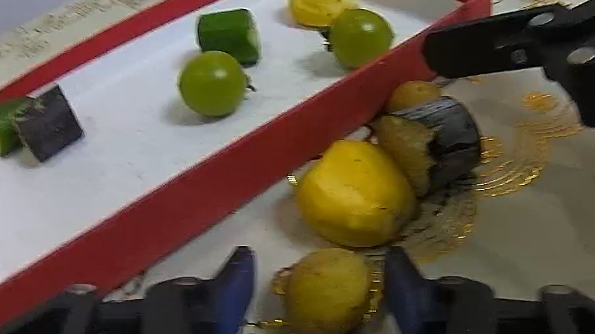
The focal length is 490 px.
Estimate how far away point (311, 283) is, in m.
0.14
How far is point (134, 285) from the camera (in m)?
0.18
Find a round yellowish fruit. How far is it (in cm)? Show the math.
Position in the image: (328, 285)
Opposite edges: (285, 292), (369, 296)
Size in the image = √((369 - 285)² + (296 - 292)²) = 84 px
True size ≈ 2.6 cm
Distance = focal length × true size / size in the image = 490 × 2.6 / 84 = 15.2 cm
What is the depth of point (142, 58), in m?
0.33
